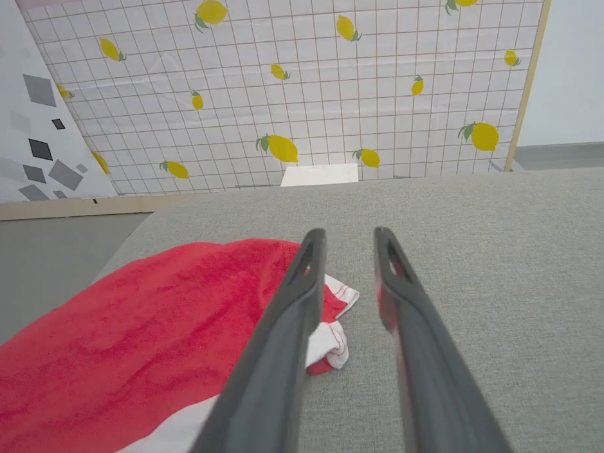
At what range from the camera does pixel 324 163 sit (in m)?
0.897

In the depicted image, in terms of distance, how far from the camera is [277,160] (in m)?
0.907

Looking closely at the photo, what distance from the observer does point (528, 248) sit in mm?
271

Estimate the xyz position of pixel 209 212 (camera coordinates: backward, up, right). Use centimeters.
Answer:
(-42.2, 1.8, -11.8)

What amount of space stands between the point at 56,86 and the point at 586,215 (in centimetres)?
111.6

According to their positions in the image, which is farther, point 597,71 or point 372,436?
point 597,71

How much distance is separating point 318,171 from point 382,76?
0.292 m

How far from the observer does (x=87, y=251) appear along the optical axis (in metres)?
0.973

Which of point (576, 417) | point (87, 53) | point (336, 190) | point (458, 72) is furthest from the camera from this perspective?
point (87, 53)

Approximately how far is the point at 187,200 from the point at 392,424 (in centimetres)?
39.1

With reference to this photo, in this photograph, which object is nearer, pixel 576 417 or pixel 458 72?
pixel 576 417

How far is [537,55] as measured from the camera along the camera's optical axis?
656 mm

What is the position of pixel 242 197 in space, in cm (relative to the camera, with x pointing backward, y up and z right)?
(-44.3, 4.1, -8.1)

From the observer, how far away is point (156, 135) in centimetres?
89.9

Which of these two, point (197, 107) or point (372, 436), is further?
point (197, 107)

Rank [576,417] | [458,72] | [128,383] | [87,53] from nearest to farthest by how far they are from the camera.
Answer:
[576,417] < [128,383] < [458,72] < [87,53]

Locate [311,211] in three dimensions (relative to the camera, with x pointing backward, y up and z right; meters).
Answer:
(-0.378, 0.018, 0.012)

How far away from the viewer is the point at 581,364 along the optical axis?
0.186 m

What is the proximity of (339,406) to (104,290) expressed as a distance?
0.660 ft

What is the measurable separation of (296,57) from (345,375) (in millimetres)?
721

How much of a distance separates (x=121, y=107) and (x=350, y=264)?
2.743ft

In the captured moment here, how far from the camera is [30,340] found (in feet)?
0.803

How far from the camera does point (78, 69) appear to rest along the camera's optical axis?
2.646 feet
